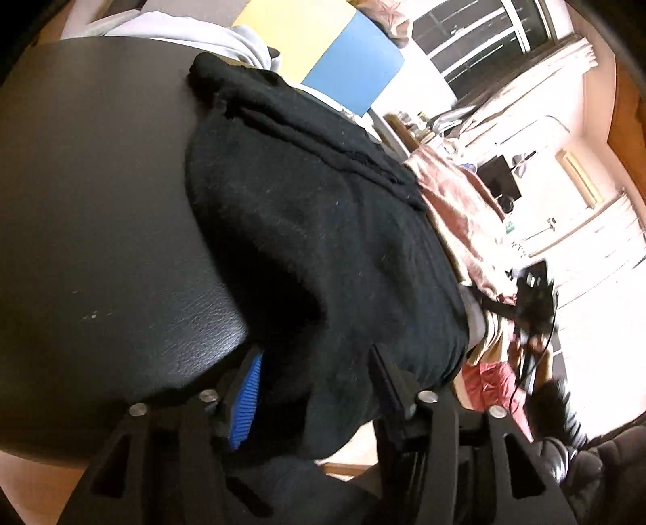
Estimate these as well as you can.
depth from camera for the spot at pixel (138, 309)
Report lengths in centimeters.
about 10.2 cm
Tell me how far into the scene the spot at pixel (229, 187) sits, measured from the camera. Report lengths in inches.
about 6.3 in
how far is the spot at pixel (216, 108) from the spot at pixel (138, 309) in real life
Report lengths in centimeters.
about 22.8 cm
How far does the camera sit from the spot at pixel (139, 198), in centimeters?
about 12.4 cm
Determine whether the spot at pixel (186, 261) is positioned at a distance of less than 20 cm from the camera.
yep
